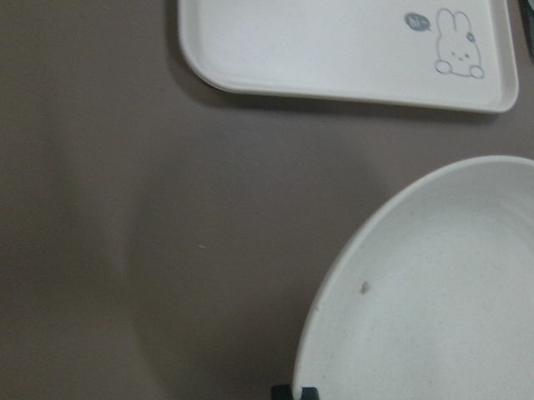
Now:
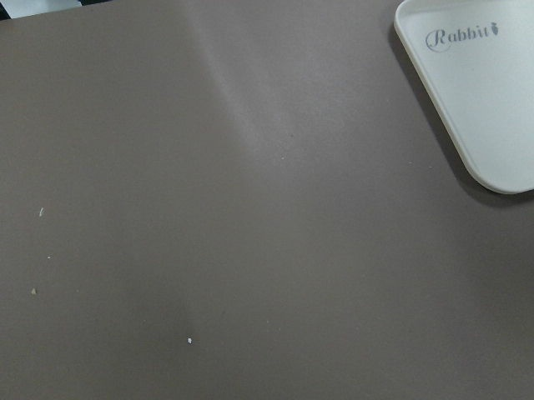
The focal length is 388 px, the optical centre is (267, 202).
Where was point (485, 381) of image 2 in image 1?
[76, 309]
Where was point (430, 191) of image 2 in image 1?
[110, 49]
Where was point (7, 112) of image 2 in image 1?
out of view
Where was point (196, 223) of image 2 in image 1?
out of view
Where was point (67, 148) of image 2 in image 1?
out of view
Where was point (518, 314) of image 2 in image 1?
[165, 236]
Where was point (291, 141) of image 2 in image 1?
out of view
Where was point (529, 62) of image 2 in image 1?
out of view
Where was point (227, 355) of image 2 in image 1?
out of view
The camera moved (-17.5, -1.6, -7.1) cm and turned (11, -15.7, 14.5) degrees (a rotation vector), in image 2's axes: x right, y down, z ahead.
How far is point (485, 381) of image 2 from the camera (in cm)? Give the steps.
In image 1: (76, 309)
Lens distortion: small
With the camera's turn undone = (76, 309) rotated by (-11, 15.7, -14.5) degrees = (225, 414)
Disparity in x = 225 - 485 = -260 px
Pixels from centre = 225 - 267 = -42 px
Depth = (focal length * move right - pixels from centre * move ahead) / disparity = (388 * (-17.5) - (-42) * (-7.1)) / (-260) = (-6790 - 298.2) / (-260) = -7088.2 / (-260) = 27.3 cm
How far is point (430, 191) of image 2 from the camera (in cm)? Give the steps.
In image 1: (110, 49)
Lens distortion: small
With the camera's turn undone = (110, 49) rotated by (-11, 15.7, -14.5) degrees = (207, 163)
Disparity in x = 207 - 430 = -223 px
Pixels from centre = 207 - 267 = -60 px
Depth = (focal length * move right - pixels from centre * move ahead) / disparity = (388 * (-17.5) - (-60) * (-7.1)) / (-223) = (-6790 - 426) / (-223) = -7216 / (-223) = 32.4 cm
